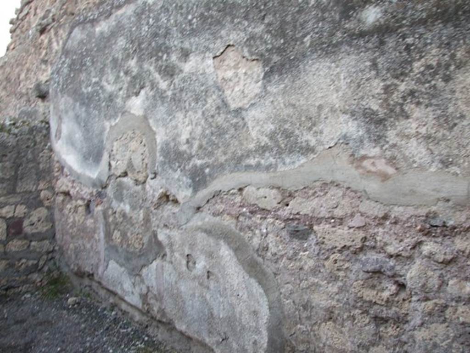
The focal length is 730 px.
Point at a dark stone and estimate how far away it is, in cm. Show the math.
Pixel: (377, 265)
Opposite edges: (360, 262), (394, 268)
Apparent span = √((394 − 360)² + (268 − 262)²) = 35 px
Real span ≈ 16.2 cm
Depth = focal length × real span / apparent span = 730 × 16.2 / 35 = 337.9 cm
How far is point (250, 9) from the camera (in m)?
3.78
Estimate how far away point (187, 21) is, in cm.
410.3
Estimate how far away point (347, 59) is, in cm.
344.6
